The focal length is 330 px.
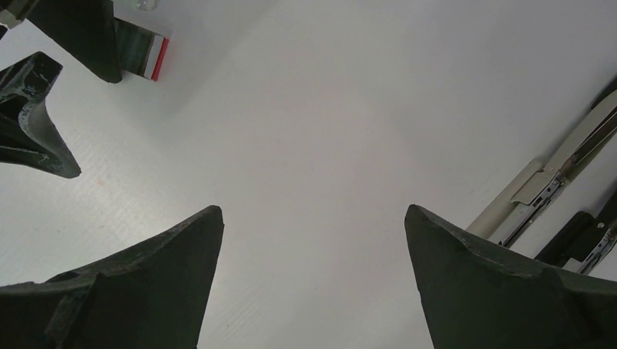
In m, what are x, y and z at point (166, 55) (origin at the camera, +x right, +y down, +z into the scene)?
(-0.122, -0.102, 0.285)

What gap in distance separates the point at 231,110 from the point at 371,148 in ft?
0.44

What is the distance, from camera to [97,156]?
29.4 centimetres

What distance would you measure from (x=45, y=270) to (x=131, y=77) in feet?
0.64

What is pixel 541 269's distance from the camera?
77 mm

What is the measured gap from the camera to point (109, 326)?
6.7 cm

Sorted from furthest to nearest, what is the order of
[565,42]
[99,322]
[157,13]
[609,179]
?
[609,179] → [565,42] → [157,13] → [99,322]

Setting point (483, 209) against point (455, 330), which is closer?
point (455, 330)

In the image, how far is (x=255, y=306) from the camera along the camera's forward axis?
330mm

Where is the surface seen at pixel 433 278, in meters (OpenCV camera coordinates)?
(0.044, 0.036, 0.113)

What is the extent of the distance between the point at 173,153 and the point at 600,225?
1.382ft

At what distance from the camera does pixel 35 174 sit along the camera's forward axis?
29.3cm

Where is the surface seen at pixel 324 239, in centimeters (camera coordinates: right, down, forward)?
(1.6, 6.4, 32.4)

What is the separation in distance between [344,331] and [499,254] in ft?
0.96

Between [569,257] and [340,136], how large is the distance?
26.9 cm

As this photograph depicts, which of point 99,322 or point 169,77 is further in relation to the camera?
point 169,77

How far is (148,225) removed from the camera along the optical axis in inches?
12.13

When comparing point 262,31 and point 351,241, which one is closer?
point 262,31

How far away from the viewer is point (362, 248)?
12.94 inches

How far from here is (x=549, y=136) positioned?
32.6 cm

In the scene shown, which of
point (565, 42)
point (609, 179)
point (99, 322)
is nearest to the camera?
point (99, 322)

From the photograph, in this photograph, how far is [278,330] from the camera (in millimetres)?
336

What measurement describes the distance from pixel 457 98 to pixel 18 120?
0.33 metres
